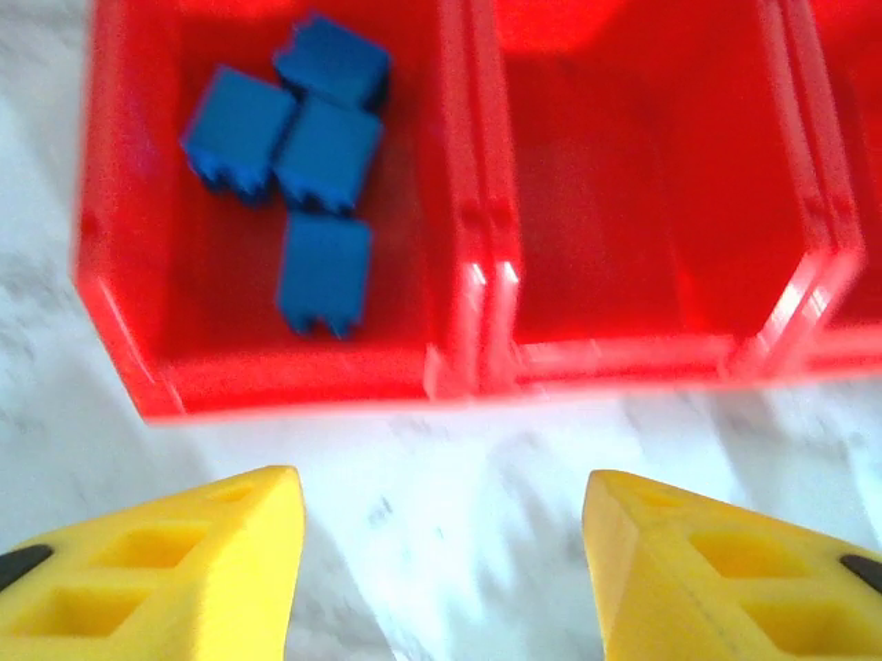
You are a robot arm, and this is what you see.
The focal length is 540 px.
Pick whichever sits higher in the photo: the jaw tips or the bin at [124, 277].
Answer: the bin at [124, 277]
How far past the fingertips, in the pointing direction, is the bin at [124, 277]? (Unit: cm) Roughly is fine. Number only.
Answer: 8
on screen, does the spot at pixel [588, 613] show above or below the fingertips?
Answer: below
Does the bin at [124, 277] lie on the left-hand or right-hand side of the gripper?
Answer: left
